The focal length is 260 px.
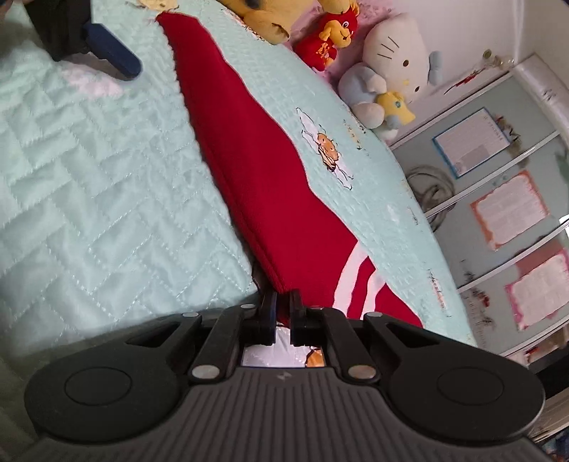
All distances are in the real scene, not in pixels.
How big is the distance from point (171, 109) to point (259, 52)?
360mm

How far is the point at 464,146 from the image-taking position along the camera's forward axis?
5.807ft

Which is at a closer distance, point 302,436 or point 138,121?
point 302,436

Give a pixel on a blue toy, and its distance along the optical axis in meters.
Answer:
(391,71), 0.887 meters

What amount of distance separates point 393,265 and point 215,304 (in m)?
0.322

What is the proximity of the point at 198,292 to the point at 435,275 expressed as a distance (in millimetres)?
725

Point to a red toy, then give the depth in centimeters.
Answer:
(328, 39), 78.5 centimeters

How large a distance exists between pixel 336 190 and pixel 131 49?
11.25 inches

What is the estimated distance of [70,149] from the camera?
9.3cm

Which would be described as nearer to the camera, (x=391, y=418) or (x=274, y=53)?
(x=391, y=418)

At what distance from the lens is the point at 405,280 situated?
39.0 centimetres

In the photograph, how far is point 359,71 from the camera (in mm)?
949

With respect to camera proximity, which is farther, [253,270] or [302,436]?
[253,270]

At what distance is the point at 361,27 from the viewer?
2.785 ft

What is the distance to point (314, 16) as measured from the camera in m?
0.751

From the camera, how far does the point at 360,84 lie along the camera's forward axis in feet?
3.144

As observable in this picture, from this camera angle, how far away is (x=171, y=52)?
0.193 m

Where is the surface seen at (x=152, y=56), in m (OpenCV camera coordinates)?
(-0.118, -0.156, 0.173)

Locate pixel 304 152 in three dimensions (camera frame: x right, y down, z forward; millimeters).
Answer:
(24, -98, 315)
